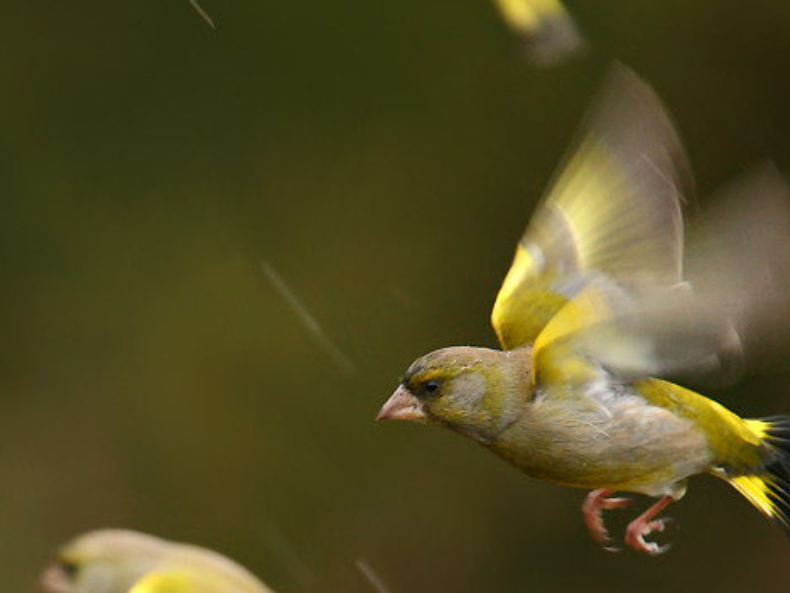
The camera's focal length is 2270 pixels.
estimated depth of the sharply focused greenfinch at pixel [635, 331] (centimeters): 74.5
